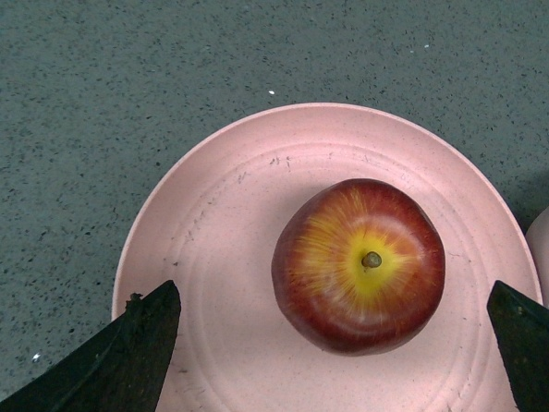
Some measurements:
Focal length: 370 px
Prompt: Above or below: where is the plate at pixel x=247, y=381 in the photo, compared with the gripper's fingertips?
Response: Below.

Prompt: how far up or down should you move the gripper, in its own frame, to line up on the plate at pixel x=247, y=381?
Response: Down: 0.103 meters.

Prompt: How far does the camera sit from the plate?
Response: 0.198 meters.

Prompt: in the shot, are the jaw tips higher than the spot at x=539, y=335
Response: Yes.

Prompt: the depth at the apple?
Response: 0.151 meters.

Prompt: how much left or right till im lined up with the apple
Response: Right: 0.015 meters.

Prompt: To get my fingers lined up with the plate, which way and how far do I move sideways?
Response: Left: 0.036 meters.

